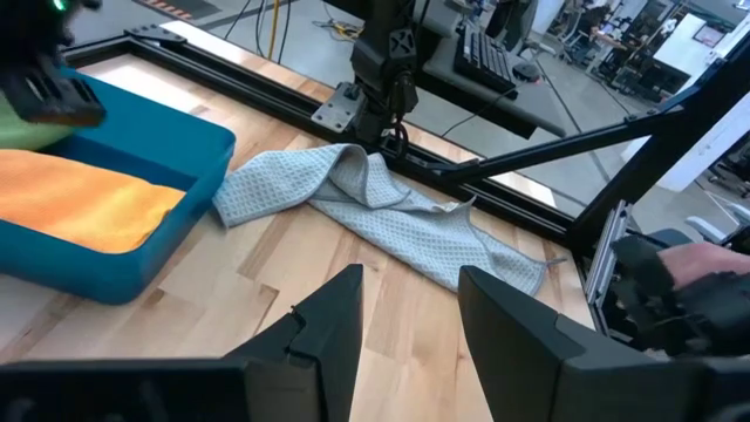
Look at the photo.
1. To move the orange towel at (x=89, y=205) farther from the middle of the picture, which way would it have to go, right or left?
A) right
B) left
B
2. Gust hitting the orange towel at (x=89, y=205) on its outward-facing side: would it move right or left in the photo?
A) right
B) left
A
